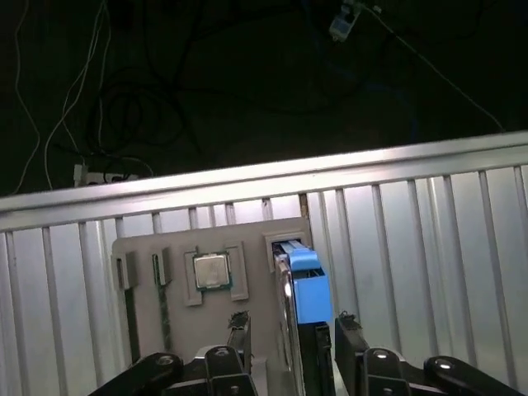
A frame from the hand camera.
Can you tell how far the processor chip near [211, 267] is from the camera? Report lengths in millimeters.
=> 326 mm.
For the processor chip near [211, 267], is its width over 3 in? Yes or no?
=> No.
